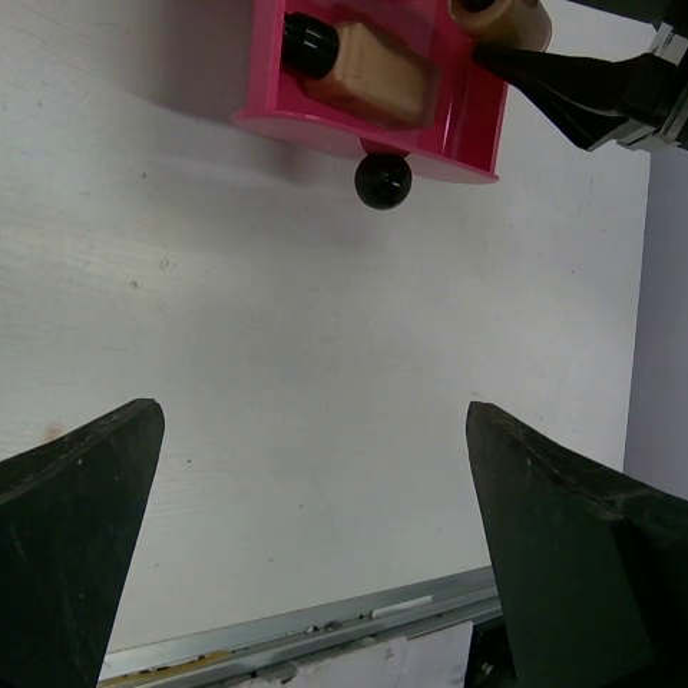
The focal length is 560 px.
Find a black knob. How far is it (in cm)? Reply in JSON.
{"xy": [381, 175], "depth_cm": 28.8}
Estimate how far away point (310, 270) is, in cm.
36.2
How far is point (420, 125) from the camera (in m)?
0.298
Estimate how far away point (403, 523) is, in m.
0.435
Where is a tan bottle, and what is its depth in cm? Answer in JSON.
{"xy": [357, 68], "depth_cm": 25.7}
